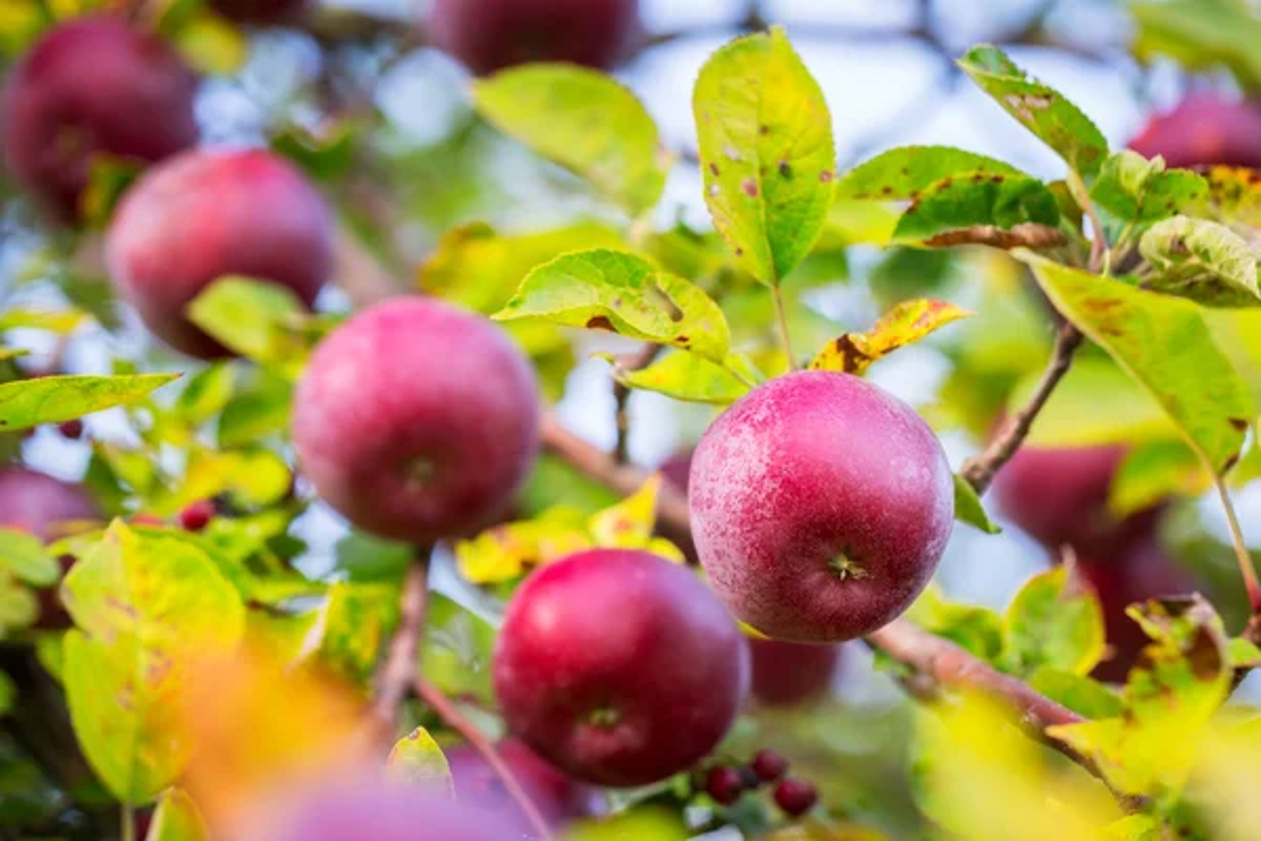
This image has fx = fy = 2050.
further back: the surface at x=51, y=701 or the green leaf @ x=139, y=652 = the surface at x=51, y=701
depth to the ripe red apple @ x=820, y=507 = 53.0 cm
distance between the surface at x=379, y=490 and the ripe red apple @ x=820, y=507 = 27.7 cm
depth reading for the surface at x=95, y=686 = 61.8 cm
